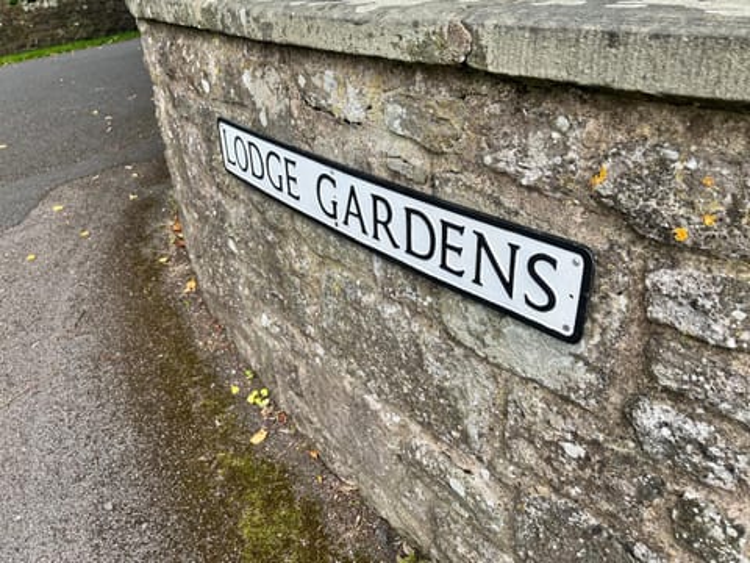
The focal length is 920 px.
Estimate depth: the rough stone block @ column 582, row 457. (Unit: centimetres) A rough figure will do. Close to 162 cm.
quick check: the street name sign or point column 686, row 46 closer to cam? The closer one is point column 686, row 46.
Tell me the distance between the camera and point column 466, row 280. (Unit: centimetres) A rough figure will do. 167 cm or so.
Estimate how far the rough stone block @ column 582, row 457 lies from the street name sign @ column 425, row 232 in the physical scene. (Unit: centimetres) A rough figure will do. The distance is about 49 cm.
Guess how far point column 644, row 380 is from the lens. (Unit: centimetres) A rough figure will do. 147 cm or so.
What's the depth of point column 453, row 35 in this frame in centimetres? A rough figure will do. Point column 453, row 35 sits about 151 cm away.
For the log: distance between point column 644, row 380 and point column 453, row 35 in centimetres? A rough figure will do. 64 cm or so.
Point column 466, row 280 is how far from point column 686, row 46 in centimetres? A rough figure will do. ~58 cm
